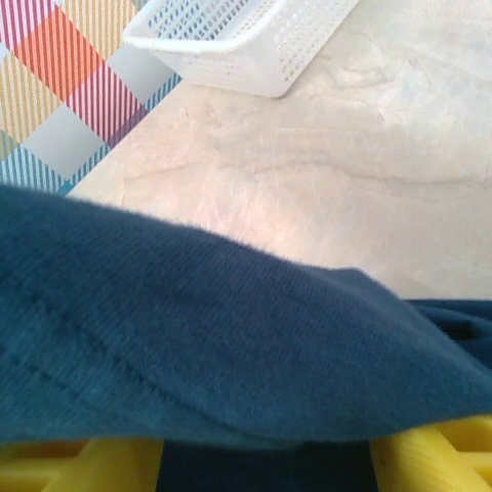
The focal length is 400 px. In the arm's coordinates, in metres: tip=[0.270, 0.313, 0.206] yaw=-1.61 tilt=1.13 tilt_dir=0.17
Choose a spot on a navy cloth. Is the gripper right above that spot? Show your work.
Navy cloth: pixel (90, 320)
Where the gripper would land: (264, 399)
Gap right in the image ≈ 0.001 m
Gap up in the image ≈ -0.004 m
Image right, in the arm's axes = (cos(yaw), sin(yaw)) = (cos(-1.61), sin(-1.61)) = (-0.039, -0.999)
Image up, in the arm's axes = (-sin(yaw), cos(yaw)) = (0.999, -0.039)
Move = gap right · image right + gap up · image up = 0.001 · (-0.039, -0.999) + (-0.004) · (0.999, -0.039) = (-0.004, -0.001) m
Target = tip + move = (0.270, 0.313) + (-0.004, -0.001) = (0.266, 0.312) m
Distance to move = √((-0.004)² + (-0.001)²) = 0.004 m
Lined up (within 0.02 m)? 0.004 < 0.02, so yes
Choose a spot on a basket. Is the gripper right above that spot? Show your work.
Basket: pixel (249, 46)
Where the gripper would land: (264, 399)
Gap right in the image ≈ -0.050 m
Gap up in the image ≈ 0.352 m
Image right, in the arm's axes = (cos(yaw), sin(yaw)) = (cos(-1.61), sin(-1.61)) = (-0.039, -0.999)
Image up, in the arm's axes = (-sin(yaw), cos(yaw)) = (0.999, -0.039)
Move = gap right · image right + gap up · image up = -0.050 · (-0.039, -0.999) + 0.352 · (0.999, -0.039) = (0.354, 0.036) m
Target = tip + move = (0.270, 0.313) + (0.354, 0.036) = (0.624, 0.349) m
Distance to move = √(0.354² + 0.036²) = 0.356 m
Lined up (within 0.02 m)? 0.356 ≥ 0.02, so no
